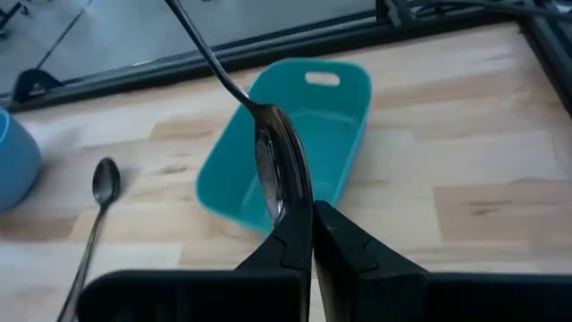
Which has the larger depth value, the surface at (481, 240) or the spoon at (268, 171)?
The surface at (481, 240)
